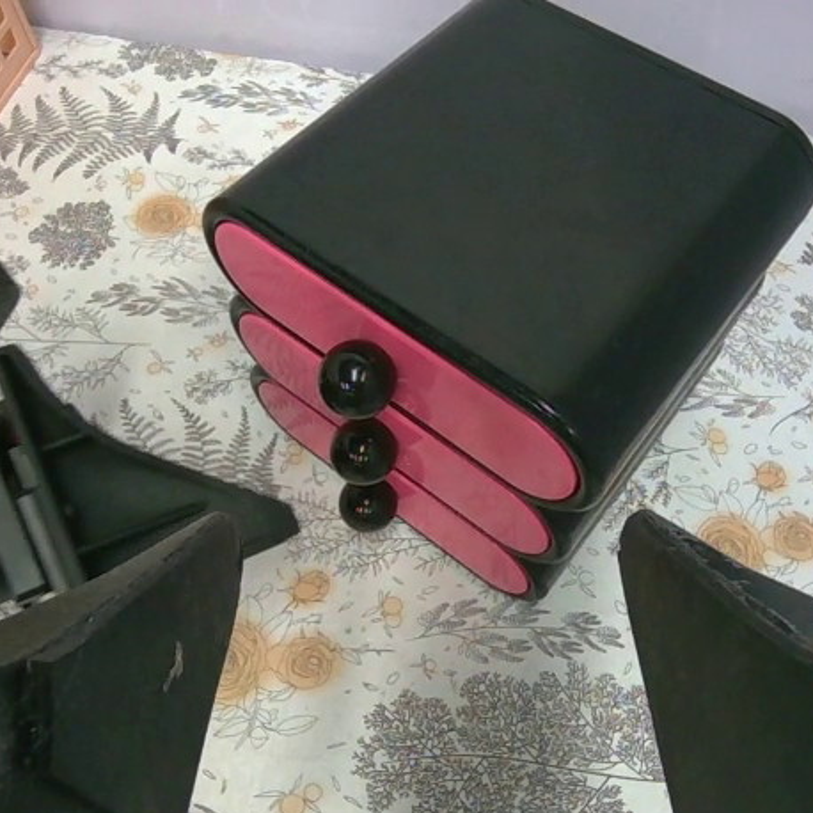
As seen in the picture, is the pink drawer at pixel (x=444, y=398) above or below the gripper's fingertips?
above

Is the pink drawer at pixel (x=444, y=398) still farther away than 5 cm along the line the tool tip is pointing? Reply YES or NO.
YES

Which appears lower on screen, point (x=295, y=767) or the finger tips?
point (x=295, y=767)

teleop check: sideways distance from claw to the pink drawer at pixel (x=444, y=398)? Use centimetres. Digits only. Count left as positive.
-0.5

